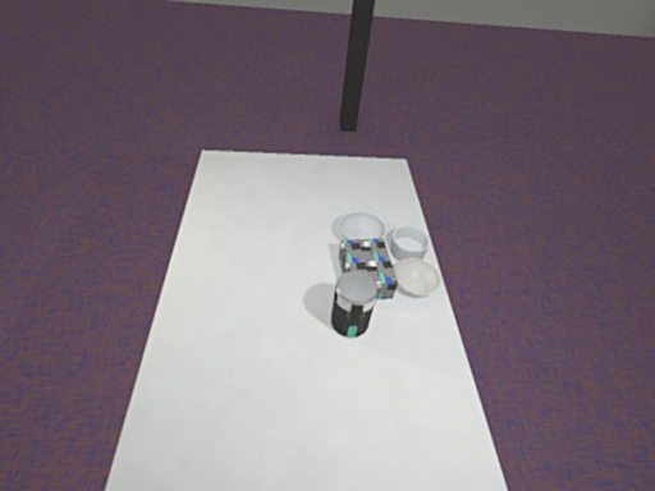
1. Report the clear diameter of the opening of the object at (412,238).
7.5 cm.
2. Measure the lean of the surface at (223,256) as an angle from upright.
90°.
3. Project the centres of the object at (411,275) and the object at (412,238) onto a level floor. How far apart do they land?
9.9 cm.
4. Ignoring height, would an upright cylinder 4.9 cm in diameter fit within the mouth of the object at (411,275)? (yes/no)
Yes.
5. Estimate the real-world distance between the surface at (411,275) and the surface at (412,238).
11.1 cm.
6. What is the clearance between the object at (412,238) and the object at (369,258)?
2.8 cm.
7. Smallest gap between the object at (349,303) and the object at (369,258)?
1.0 cm.
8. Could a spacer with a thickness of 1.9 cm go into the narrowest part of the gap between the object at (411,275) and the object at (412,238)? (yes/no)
No.
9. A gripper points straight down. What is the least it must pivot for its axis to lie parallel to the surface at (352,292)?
89°.
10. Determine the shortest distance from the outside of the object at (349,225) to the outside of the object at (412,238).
1.8 cm.
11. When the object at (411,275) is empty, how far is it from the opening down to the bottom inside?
2.9 cm.
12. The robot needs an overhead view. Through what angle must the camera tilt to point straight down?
45°.
